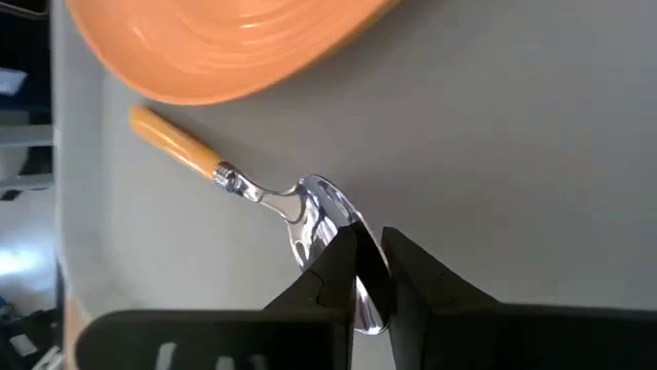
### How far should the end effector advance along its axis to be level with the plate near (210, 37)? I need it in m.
0.066 metres.

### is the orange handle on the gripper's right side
No.

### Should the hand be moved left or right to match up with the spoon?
Left.

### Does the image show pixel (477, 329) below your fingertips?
Yes.

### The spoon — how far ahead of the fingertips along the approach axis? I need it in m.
0.010 metres.

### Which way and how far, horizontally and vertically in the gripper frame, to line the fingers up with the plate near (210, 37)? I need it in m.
Left: 0.065 metres, then up: 0.066 metres.

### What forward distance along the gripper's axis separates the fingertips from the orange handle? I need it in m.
0.074 metres.

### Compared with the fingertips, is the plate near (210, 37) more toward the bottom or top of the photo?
Top.

